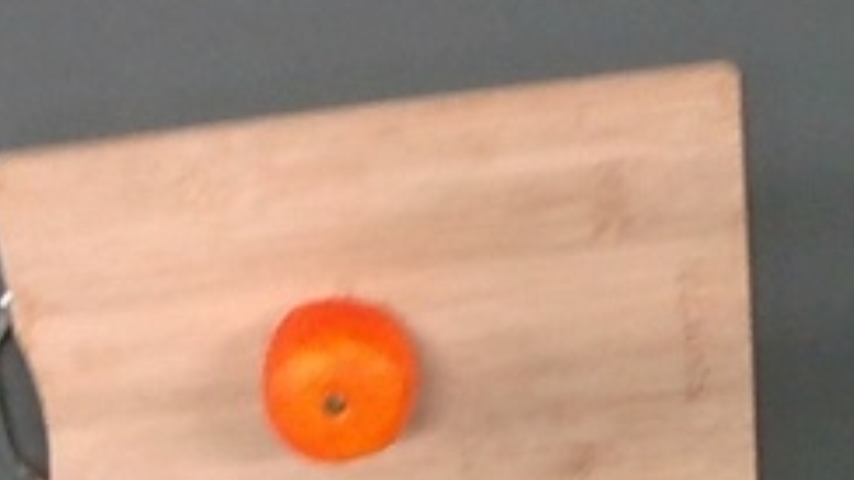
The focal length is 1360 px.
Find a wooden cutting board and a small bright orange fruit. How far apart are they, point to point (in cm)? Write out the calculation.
Wooden cutting board: pixel (551, 229), depth ≈ 60.5 cm
Small bright orange fruit: pixel (341, 352), depth ≈ 56.7 cm
Difference across the image ≈ 10.7 cm
Depth difference = 60.5 - 56.7 = 3.8 cm
Total distance = √(difference across the image² + depth difference²) = √(10.7² + 3.8²) = 11.4 cm
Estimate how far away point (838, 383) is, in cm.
64.0
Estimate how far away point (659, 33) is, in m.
0.59
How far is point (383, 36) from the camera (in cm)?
59.4
